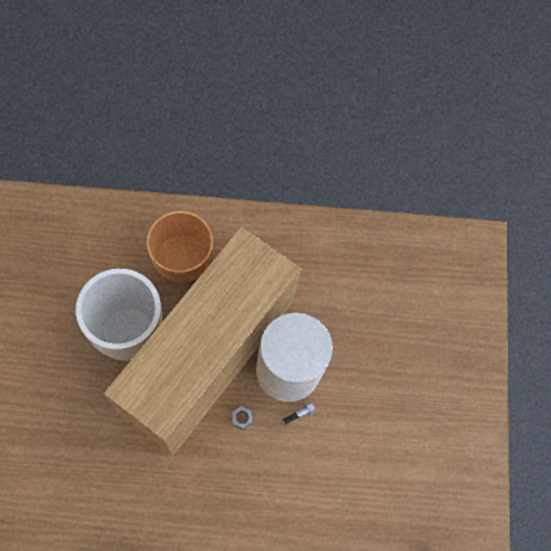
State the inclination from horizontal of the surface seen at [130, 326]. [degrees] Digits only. 0
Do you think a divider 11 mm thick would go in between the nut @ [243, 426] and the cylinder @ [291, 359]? yes
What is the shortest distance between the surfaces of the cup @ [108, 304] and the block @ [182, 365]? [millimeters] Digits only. 6
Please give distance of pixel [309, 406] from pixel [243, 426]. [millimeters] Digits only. 57
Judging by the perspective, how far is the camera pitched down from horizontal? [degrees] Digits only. 69
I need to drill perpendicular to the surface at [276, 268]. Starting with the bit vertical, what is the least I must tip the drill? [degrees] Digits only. 0
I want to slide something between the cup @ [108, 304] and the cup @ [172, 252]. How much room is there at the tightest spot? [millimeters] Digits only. 22
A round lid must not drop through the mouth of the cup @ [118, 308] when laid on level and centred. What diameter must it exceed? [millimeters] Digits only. 57
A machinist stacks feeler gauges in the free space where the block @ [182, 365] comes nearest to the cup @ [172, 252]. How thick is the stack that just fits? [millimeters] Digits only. 16
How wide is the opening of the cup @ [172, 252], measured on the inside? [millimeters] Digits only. 52
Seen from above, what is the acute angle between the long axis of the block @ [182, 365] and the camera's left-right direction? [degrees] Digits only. 54
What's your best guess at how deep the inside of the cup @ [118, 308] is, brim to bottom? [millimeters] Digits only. 64
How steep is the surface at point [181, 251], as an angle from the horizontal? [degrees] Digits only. 0
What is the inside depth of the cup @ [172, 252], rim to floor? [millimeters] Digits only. 36
